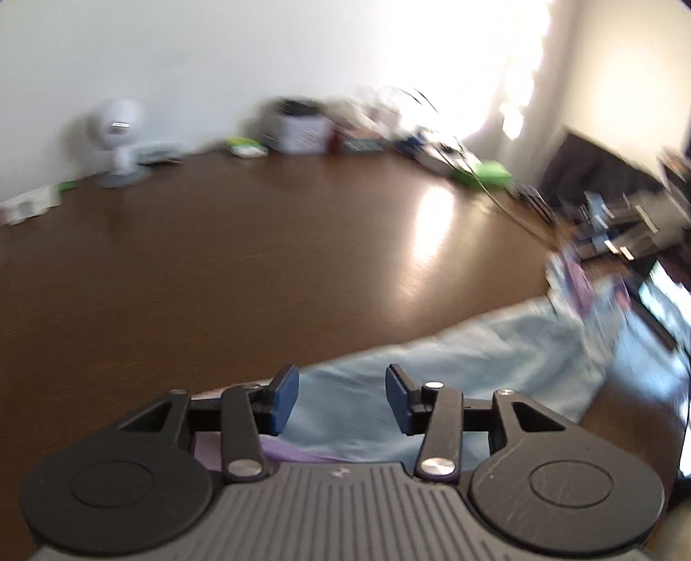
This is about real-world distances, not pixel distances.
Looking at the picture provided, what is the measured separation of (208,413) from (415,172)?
576 mm

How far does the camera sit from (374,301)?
0.899 ft

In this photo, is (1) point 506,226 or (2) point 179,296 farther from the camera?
(1) point 506,226

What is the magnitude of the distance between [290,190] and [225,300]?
0.746 ft

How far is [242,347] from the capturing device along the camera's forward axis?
0.215m

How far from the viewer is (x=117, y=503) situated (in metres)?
0.040

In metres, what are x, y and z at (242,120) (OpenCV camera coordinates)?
(-0.201, -0.316, 0.570)

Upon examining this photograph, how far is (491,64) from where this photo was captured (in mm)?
786

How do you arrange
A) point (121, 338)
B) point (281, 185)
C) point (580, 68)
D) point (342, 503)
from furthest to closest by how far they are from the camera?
point (580, 68) > point (281, 185) > point (121, 338) > point (342, 503)

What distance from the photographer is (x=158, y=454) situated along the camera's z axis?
5.6cm

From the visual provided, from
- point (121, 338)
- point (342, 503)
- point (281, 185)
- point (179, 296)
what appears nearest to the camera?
point (342, 503)

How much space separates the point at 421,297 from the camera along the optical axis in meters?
0.288

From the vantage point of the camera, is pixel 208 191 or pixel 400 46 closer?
pixel 208 191

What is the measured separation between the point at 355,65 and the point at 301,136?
23.0 centimetres

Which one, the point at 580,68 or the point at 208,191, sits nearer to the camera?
the point at 208,191

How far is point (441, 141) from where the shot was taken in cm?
65.9

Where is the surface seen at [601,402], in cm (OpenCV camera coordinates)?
(22.9, 10.7, 21.3)

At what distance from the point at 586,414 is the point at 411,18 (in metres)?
0.830

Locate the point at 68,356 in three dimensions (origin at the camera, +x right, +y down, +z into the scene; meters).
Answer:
(-0.203, 0.053, 0.172)

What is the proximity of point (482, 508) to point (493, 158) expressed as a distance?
49.06 inches

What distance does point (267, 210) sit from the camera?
1.229 feet

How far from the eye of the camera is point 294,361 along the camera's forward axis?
21.4cm

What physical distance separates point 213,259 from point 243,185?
17.9 centimetres
